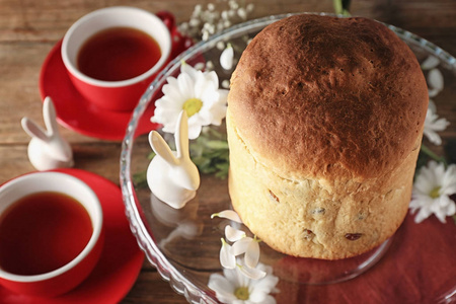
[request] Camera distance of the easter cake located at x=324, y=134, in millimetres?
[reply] 564
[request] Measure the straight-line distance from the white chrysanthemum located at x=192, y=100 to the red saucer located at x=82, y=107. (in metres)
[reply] 0.144
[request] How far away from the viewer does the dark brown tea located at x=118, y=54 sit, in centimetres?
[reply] 78.7
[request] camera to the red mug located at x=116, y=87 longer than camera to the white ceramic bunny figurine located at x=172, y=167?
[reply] Yep
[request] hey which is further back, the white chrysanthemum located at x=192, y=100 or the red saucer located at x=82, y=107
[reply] red saucer
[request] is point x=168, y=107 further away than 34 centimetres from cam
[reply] Yep
